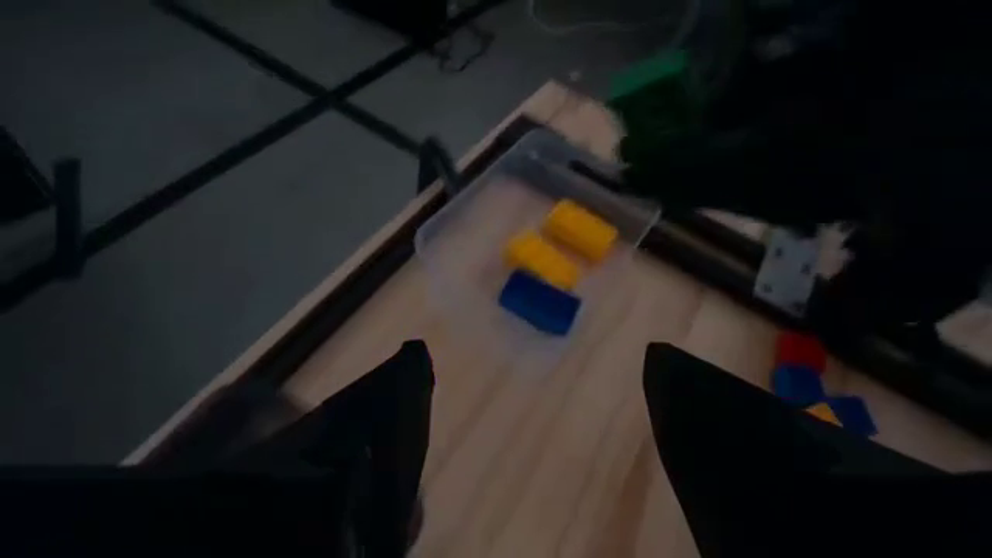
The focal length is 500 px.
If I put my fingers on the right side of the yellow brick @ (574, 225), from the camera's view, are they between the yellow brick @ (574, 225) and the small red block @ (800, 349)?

yes

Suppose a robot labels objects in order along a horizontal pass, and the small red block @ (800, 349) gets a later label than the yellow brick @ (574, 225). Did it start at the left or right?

left

